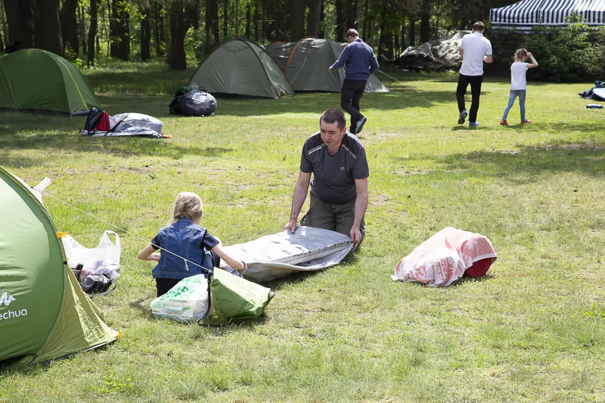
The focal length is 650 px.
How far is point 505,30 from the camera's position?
103ft

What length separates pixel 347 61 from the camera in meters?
12.4

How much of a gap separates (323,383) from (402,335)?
84 cm

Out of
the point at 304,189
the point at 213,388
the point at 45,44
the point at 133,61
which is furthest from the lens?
the point at 133,61

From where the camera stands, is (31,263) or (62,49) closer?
(31,263)

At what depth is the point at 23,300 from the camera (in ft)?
11.8

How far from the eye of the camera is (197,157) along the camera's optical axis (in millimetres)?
10242

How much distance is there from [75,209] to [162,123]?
22.9ft

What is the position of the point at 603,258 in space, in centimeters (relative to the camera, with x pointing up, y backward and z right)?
(-49, -556, 257)

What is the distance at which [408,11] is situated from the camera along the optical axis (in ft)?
104

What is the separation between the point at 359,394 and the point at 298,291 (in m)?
1.65

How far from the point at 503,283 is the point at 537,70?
86.0 ft

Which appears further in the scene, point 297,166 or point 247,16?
point 247,16

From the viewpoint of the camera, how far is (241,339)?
3.98 metres

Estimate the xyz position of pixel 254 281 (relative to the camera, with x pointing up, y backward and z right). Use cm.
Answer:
(-61, -498, -37)

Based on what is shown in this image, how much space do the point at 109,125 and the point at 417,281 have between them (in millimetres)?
8835

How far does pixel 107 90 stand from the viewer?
21156 millimetres

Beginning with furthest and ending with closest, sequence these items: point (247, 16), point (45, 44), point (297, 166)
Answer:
1. point (247, 16)
2. point (45, 44)
3. point (297, 166)

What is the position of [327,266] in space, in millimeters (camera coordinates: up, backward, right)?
(-530, -5324, 207)

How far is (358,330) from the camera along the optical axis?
4.14 meters

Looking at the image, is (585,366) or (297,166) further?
(297,166)

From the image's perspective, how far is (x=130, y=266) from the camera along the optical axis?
5.34 m

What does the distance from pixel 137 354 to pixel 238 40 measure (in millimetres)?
17088
